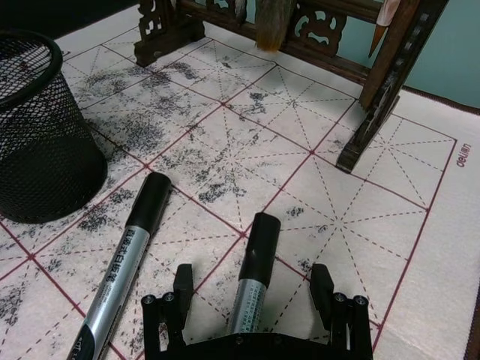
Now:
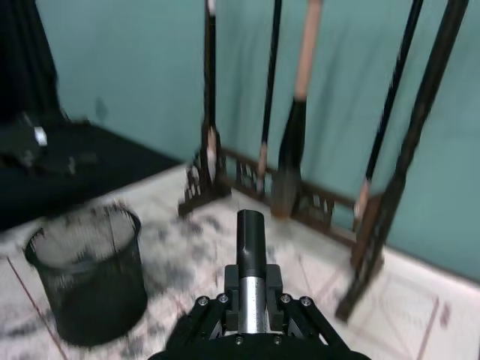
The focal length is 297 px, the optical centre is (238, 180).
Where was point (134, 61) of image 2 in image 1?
out of view
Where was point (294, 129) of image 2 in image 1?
out of view
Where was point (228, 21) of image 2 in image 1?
out of view
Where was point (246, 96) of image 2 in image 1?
out of view
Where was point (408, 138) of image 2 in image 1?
out of view
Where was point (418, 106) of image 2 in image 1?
out of view
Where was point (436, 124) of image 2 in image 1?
out of view
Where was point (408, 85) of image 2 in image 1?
out of view
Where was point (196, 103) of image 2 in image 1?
out of view
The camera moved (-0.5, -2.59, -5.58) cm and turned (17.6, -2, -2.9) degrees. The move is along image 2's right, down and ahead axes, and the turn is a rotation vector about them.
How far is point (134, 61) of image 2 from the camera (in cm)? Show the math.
Match in image 1: out of view, so can't triangulate
Depth by eye ≈ 62.0 cm
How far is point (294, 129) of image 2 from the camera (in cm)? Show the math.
Match in image 1: out of view, so can't triangulate
Depth by eye ≈ 29.2 cm
